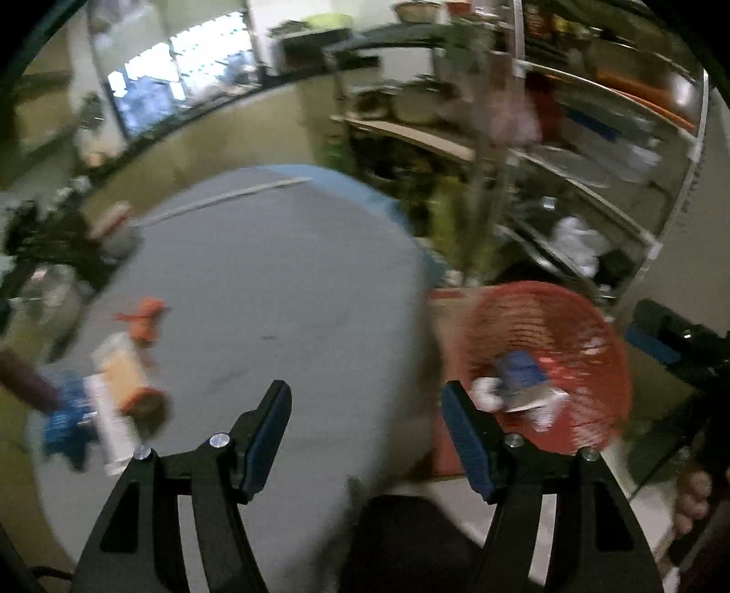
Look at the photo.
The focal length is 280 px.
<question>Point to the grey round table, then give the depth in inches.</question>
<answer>(273, 283), 12 in</answer>
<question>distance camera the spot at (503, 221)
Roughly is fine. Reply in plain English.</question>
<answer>In camera coordinates, the spot at (503, 221) has a depth of 22 in.</answer>
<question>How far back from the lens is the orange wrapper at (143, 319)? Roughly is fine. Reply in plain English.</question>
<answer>The distance from the camera to the orange wrapper at (143, 319) is 11 in.</answer>
